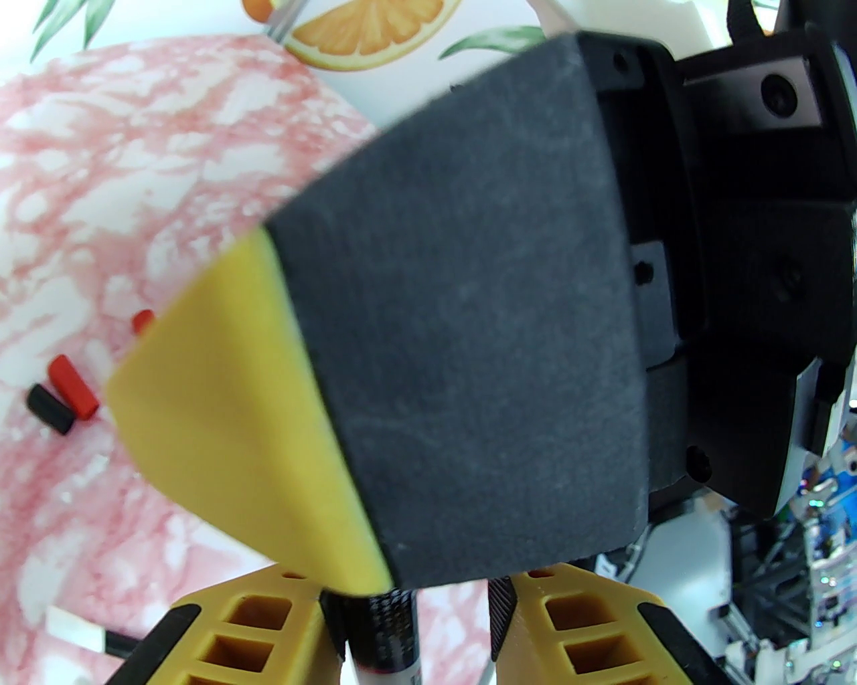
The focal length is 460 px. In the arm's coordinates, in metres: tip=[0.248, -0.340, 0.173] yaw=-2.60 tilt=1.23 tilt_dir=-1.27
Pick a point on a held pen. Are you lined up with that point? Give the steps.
Held pen: pixel (386, 643)
Going straight down, the gripper lands at: (392, 553)
Error right in the picture ~ -0.003 m
Error up in the picture ~ -0.022 m
Picture right, in the arm's axes = (cos(yaw), sin(yaw)) = (cos(-2.60), sin(-2.60)) = (-0.857, -0.516)
Picture up, in the arm's axes = (-sin(yaw), cos(yaw)) = (0.516, -0.857)
Move = error right * picture right + error up * picture up = -0.003 * (-0.857, -0.516) + (-0.022) * (0.516, -0.857) = (-0.009, 0.020) m
Target = tip + move = (0.248, -0.340) + (-0.009, 0.020) = (0.239, -0.320) m
Distance to move = sqrt((-0.009)**2 + 0.020**2) = 0.022 m
Lined up (within 0.02 m)? 0.022 >= 0.02, so no
